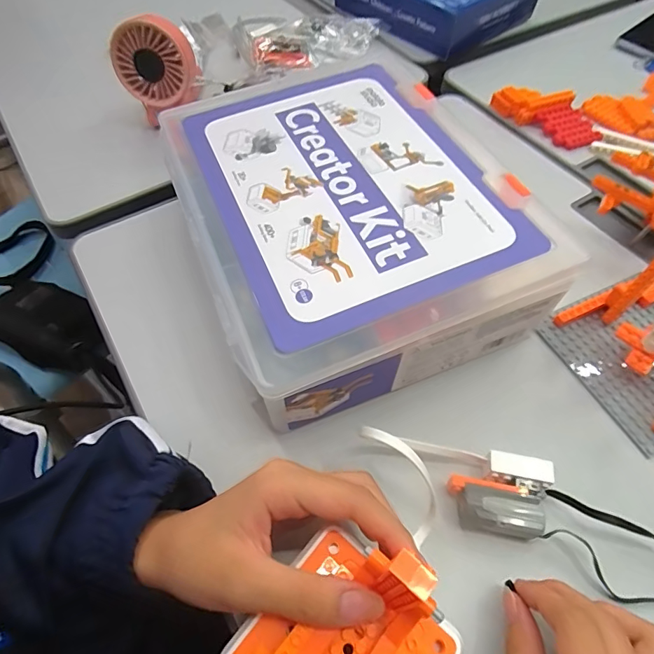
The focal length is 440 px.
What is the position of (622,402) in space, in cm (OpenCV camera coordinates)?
(22.2, 5.7, 33.2)

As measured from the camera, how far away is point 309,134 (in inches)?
14.21

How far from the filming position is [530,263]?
28.6cm

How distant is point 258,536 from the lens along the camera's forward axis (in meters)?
0.213

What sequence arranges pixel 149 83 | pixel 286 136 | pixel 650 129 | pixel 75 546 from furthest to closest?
1. pixel 650 129
2. pixel 149 83
3. pixel 286 136
4. pixel 75 546

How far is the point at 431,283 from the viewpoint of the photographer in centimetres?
28.2

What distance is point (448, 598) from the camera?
0.875ft

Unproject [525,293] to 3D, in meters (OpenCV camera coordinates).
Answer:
(0.127, -0.021, 0.282)

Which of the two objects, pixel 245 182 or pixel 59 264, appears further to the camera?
pixel 59 264

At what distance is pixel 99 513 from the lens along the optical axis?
0.254 metres

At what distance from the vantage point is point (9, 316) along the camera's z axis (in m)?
0.615

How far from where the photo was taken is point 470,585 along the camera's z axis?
0.887 feet

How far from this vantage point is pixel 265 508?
215 mm

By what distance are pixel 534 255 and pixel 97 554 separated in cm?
31.6

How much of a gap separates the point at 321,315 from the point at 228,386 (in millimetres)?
259

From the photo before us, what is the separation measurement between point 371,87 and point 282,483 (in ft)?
1.138

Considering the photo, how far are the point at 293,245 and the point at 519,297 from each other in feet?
0.494

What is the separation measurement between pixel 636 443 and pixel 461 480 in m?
0.140

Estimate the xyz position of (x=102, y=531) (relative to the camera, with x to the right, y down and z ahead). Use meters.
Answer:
(-0.125, 0.114, 0.246)

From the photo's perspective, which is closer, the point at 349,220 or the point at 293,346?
the point at 293,346

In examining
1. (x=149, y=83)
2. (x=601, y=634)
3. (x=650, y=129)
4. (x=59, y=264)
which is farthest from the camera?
(x=59, y=264)

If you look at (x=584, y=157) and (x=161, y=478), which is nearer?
(x=161, y=478)

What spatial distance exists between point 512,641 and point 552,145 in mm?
480
